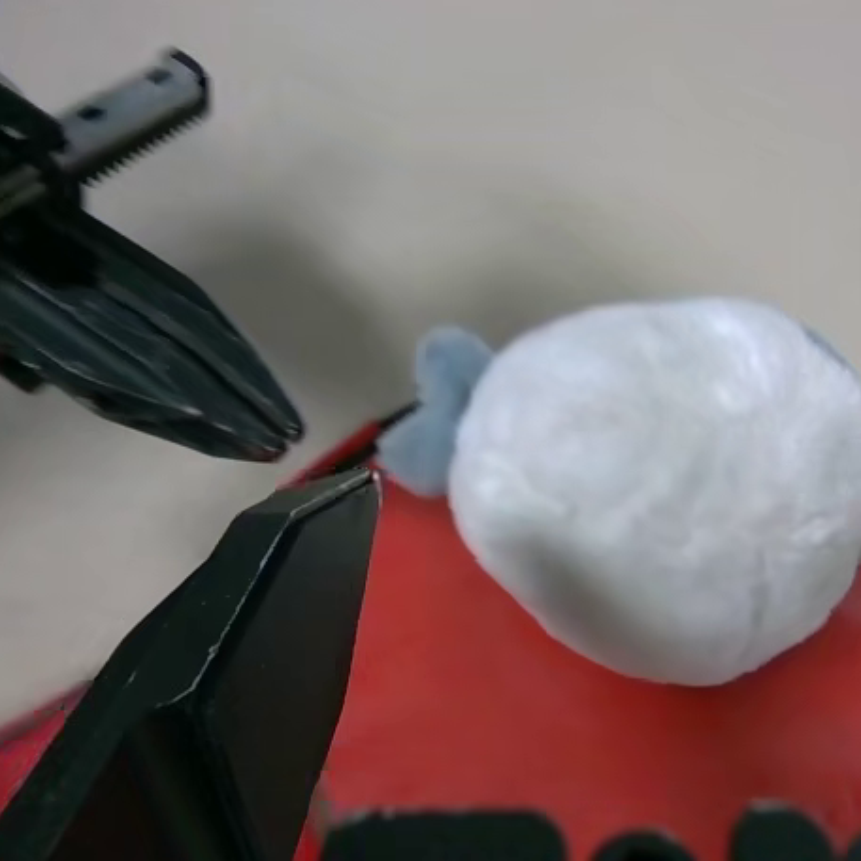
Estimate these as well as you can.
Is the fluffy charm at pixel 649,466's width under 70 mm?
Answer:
No.
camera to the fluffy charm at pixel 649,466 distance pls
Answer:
The depth is 0.118 m.
